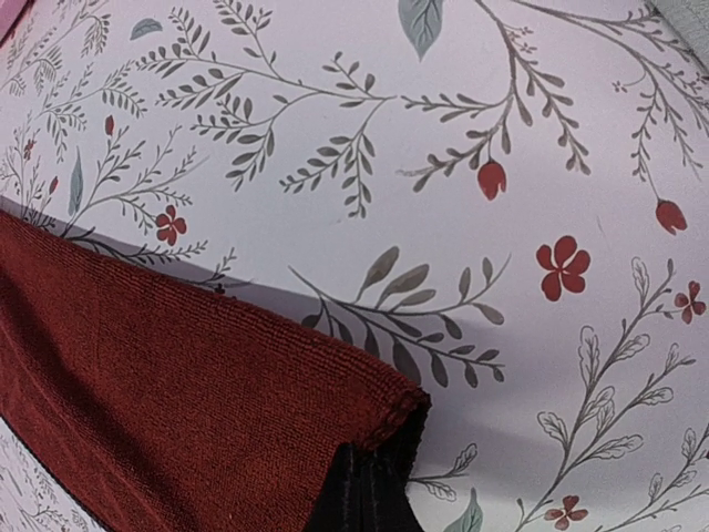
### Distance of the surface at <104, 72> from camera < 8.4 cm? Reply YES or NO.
NO

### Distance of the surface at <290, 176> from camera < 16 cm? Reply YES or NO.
YES

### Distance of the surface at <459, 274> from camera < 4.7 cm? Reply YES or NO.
NO

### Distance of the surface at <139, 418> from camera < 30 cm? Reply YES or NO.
YES

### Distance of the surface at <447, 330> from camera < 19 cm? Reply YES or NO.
YES

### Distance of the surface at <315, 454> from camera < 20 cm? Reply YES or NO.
YES

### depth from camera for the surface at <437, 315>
Roughly 10.1 cm

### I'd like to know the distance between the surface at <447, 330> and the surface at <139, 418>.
Roughly 11.8 cm

